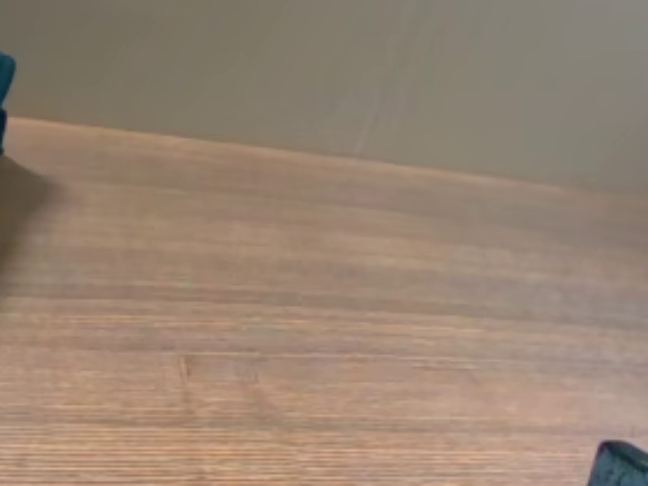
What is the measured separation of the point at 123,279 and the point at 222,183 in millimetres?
163

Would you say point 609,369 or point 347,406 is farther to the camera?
point 609,369

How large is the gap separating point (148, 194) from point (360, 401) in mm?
223

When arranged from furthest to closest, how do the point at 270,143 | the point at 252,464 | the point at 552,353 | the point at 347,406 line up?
the point at 270,143 > the point at 552,353 > the point at 347,406 > the point at 252,464

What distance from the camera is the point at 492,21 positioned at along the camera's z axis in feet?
2.11

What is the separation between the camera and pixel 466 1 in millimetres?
625

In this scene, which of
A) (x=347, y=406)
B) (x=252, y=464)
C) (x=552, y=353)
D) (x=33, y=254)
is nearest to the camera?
(x=252, y=464)

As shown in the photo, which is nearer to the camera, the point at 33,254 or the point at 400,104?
the point at 33,254

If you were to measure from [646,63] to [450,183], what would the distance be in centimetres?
20.7

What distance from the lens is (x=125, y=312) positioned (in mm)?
406

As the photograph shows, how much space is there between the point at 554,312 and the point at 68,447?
13.81 inches

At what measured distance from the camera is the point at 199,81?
60.2 centimetres

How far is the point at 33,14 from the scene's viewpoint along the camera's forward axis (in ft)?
1.76

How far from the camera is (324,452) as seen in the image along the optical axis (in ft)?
1.19

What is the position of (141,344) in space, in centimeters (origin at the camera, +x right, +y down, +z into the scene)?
(-9.7, 5.3, 38.8)

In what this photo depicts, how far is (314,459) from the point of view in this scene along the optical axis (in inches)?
14.00

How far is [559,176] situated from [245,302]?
42.6cm

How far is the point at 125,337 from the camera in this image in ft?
1.28

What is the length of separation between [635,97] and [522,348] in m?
0.35

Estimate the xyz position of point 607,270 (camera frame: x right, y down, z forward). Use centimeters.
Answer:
(22.0, 2.1, 62.3)

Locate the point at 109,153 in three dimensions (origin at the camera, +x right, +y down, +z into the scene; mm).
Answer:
(-168, -70, 566)

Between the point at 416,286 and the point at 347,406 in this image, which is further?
the point at 416,286

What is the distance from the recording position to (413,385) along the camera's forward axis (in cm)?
42.6
